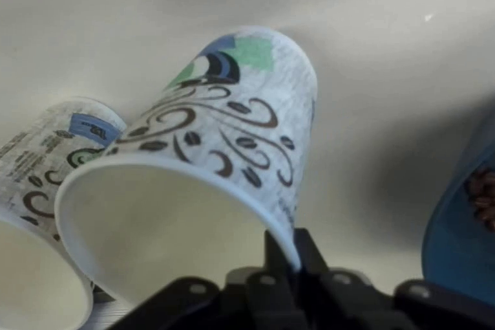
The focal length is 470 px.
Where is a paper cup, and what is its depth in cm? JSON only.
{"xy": [167, 208], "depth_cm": 20.1}
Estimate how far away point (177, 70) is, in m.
0.256
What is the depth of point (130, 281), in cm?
19.4
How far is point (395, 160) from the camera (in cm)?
26.7
